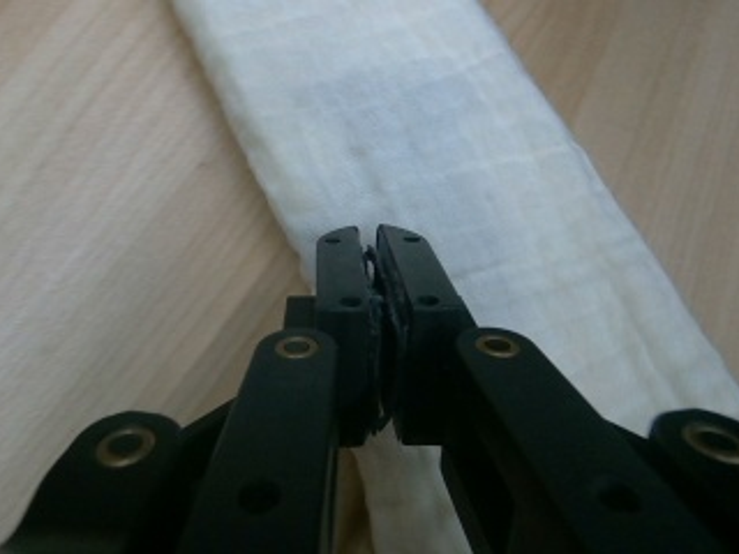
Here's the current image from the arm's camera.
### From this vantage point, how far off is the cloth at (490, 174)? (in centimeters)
12.3 centimeters

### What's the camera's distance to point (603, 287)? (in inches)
4.7 inches

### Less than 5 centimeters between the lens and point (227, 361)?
no

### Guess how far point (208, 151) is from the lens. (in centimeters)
11.7 centimeters

